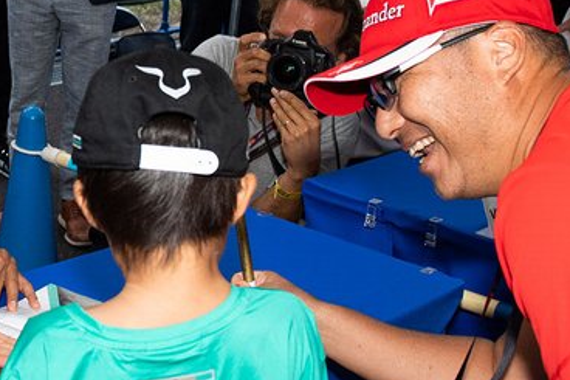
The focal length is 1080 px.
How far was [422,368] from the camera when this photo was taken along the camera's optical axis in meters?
2.16

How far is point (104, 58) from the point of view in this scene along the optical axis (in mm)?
4917

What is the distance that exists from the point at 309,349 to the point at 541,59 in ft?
2.08

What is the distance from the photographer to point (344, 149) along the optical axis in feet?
11.6

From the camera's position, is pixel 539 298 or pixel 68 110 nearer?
pixel 539 298

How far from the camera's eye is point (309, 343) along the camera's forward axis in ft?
5.20

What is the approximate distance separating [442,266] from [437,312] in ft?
1.78

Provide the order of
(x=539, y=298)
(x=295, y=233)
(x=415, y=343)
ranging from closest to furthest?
(x=539, y=298)
(x=415, y=343)
(x=295, y=233)

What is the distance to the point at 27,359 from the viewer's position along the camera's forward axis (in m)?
1.40

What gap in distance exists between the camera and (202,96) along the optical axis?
152 cm

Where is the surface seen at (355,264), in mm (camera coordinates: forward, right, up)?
(2645, 169, -178)

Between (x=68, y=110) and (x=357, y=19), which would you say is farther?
(x=68, y=110)

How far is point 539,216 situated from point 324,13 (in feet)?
6.16

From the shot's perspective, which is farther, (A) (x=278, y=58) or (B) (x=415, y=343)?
(A) (x=278, y=58)

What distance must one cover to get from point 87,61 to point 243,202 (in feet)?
11.4

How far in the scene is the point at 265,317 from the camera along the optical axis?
1538mm

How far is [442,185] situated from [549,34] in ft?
1.03

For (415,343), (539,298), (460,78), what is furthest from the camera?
(415,343)

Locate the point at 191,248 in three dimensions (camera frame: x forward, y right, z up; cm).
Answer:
(151, -13, -8)

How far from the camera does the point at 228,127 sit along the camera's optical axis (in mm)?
1524

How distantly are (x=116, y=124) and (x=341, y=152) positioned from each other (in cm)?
210

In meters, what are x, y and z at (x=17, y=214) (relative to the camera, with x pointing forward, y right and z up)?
(3.33, -0.83, -0.08)

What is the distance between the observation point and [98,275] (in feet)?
7.81
